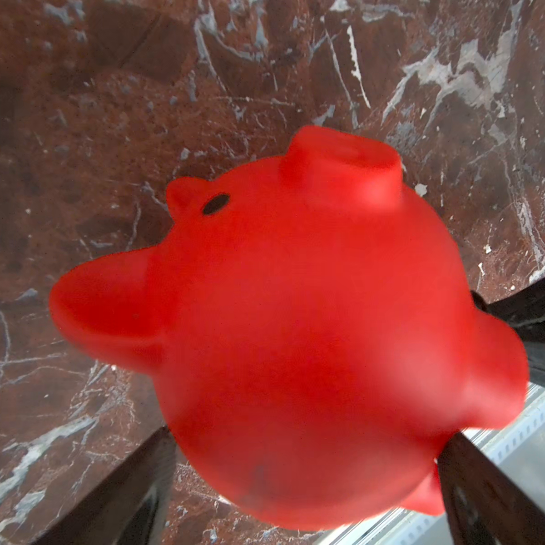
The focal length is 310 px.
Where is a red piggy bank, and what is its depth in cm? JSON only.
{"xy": [314, 343], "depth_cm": 6.8}
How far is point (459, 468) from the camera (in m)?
0.079
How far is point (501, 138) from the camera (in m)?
0.187
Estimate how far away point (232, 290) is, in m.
0.069
